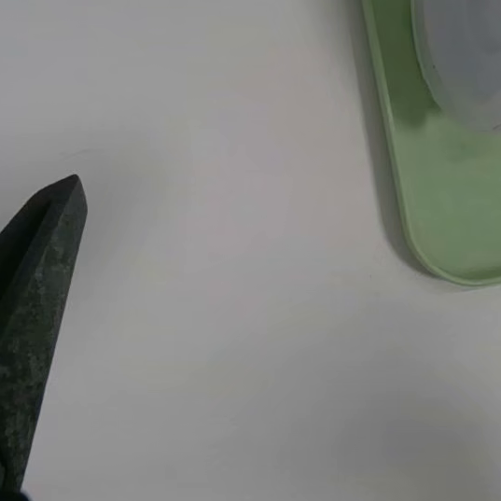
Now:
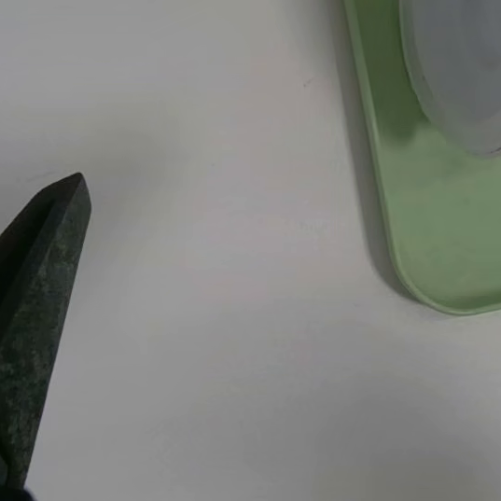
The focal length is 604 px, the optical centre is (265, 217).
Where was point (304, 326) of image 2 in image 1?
[325, 295]
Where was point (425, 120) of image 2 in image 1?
[435, 107]
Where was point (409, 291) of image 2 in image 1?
[422, 264]
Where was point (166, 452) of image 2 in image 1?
[196, 410]
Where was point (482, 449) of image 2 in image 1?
[491, 414]
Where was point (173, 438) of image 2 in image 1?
[203, 397]
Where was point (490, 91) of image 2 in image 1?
[495, 74]
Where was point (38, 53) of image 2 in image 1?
[85, 44]
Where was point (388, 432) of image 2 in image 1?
[403, 396]
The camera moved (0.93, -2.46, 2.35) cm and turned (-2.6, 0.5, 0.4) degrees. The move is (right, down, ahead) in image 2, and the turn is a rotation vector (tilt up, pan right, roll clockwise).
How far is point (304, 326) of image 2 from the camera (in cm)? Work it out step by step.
Same point in image 1: (325, 295)
Lens distortion: small
Corrected for the turn = (325, 295) rotated by (2.6, -0.5, -0.4) degrees = (320, 267)
Disparity in y = 267 − 326 = -59 px
Pixels from centre = 267 − 217 = 50 px
Depth = (focal length × move down − pixels from centre × move ahead) / disparity = (604 × (-2.46) − 50 × 2.35) / (-59) = (-1485.84 − 117.5) / (-59) = -1603.34 / (-59) = 27.2 cm
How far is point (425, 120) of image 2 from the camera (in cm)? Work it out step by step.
Same point in image 1: (435, 107)
Lens distortion: small
Corrected for the turn = (435, 107) rotated by (2.6, -0.5, -0.4) degrees = (430, 78)
Disparity in y = 78 − 120 = -42 px
Pixels from centre = 78 − 217 = -139 px
Depth = (focal length × move down − pixels from centre × move ahead) / disparity = (604 × (-2.46) − (-139) × 2.35) / (-42) = (-1485.84 − (-326.65)) / (-42) = -1159.19 / (-42) = 27.6 cm
